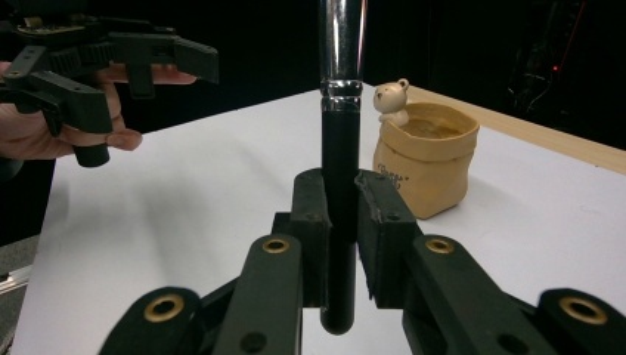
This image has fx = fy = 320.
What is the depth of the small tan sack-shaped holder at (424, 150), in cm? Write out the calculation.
Real size ~ 7.4 cm
Opposite edges: (375, 150), (466, 168)
Size in pixels = sqrt((466 - 375)**2 + (168 - 150)**2) = 93 px
Distance = focal length * real size / size in pixels = 320 * 7.4 / 93 = 25.5 cm
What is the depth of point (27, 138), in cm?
25.0
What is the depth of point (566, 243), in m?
0.24
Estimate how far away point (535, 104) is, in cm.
173.4
